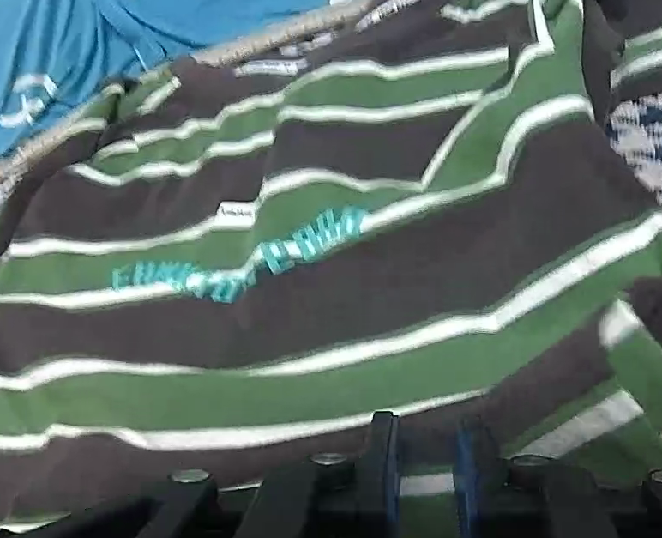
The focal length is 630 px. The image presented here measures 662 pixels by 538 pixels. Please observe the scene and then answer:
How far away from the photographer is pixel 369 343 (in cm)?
21.8

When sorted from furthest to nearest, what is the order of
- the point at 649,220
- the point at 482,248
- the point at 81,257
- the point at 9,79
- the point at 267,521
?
the point at 9,79, the point at 81,257, the point at 482,248, the point at 649,220, the point at 267,521

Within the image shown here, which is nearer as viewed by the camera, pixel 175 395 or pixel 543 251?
pixel 543 251

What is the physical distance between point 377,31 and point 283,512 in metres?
0.299

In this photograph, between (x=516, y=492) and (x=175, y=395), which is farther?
(x=175, y=395)

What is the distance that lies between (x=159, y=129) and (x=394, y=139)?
0.159m

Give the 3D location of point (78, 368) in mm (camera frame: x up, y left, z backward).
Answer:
(-42, 111, -263)

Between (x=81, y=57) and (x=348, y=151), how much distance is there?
300 mm

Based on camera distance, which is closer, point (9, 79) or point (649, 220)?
point (649, 220)

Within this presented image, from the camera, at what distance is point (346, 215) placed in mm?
248

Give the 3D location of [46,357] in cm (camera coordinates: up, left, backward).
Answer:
(-4.1, 13.7, -28.2)

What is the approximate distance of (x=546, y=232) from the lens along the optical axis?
200 millimetres

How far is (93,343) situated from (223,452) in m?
0.104

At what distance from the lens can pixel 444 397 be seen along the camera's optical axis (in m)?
0.191

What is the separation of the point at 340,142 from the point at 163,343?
0.120 m

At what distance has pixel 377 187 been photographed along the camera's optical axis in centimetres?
26.2

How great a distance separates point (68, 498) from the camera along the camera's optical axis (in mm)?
219

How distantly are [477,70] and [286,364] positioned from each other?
17.3cm

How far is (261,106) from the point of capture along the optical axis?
341 mm

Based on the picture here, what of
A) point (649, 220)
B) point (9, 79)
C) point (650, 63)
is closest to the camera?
point (649, 220)

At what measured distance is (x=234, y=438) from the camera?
8.21 inches

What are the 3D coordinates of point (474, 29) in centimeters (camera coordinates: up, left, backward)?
(13.0, -7.5, -32.4)

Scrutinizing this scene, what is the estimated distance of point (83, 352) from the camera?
0.903 feet
